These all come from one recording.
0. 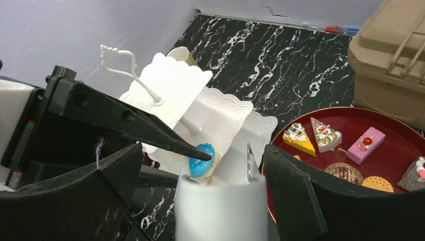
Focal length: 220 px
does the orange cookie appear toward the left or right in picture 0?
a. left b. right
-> b.
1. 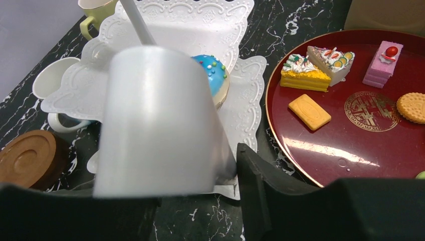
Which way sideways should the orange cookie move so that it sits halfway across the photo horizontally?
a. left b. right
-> a.
